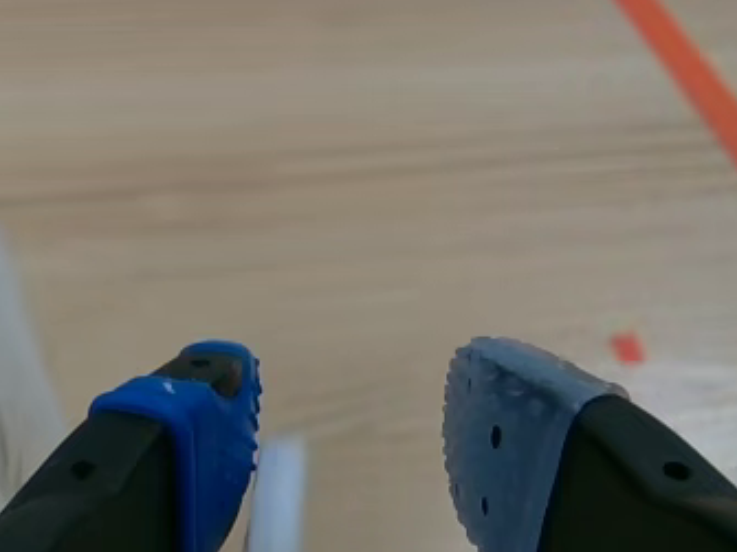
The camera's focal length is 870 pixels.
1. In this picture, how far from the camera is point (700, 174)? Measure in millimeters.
319 mm from the camera.
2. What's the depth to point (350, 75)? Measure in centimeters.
It's roughly 34.1 cm from the lens.
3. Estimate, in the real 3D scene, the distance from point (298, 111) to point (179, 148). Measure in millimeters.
Straight line: 48 mm.
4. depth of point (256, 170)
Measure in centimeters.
The camera is 29.6 cm from point (256, 170).
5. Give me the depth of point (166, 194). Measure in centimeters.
It's 28.3 cm away.
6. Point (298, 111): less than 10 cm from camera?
Nope.
